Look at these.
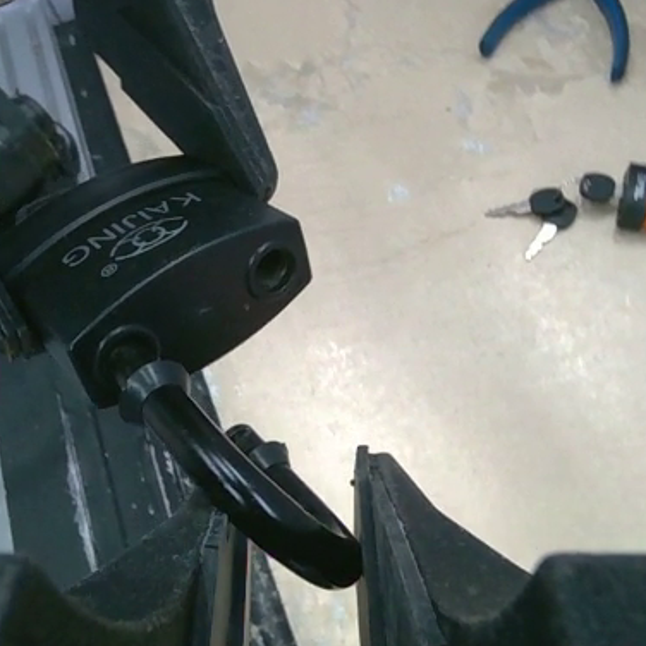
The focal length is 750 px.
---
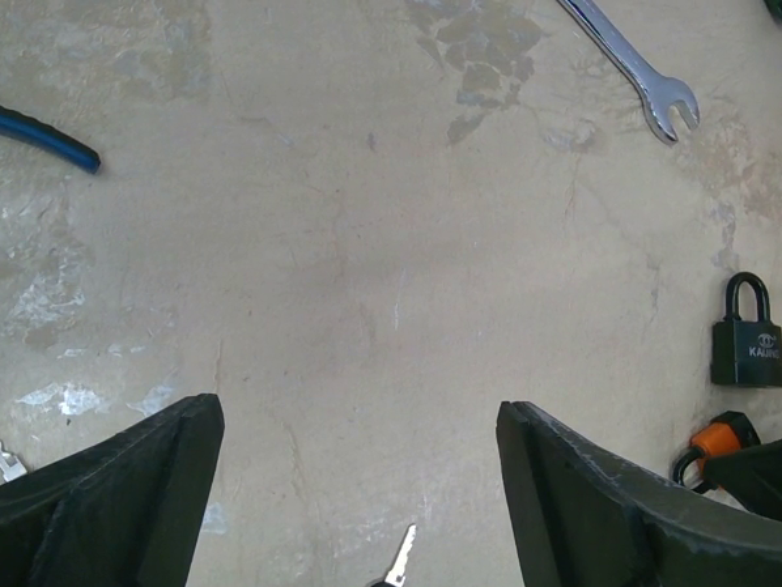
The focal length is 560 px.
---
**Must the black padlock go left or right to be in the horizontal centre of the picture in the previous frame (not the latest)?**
Right.

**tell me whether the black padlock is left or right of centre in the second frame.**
Right.

